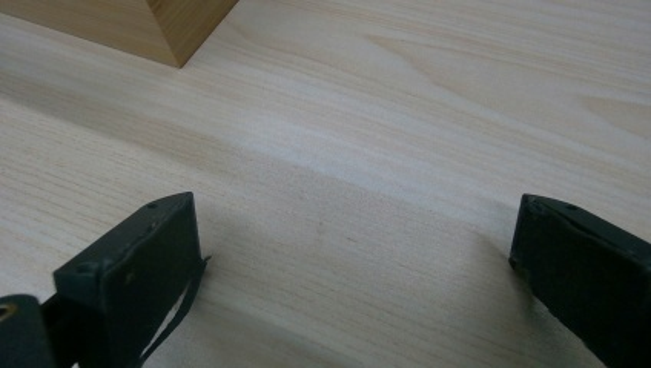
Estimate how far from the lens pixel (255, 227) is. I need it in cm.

10.4 cm.

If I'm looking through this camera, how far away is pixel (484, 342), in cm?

8.9 cm.

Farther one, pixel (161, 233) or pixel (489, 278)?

Pixel (489, 278).

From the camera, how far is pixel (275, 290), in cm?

9.6 cm.

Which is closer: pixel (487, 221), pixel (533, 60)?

Pixel (487, 221).

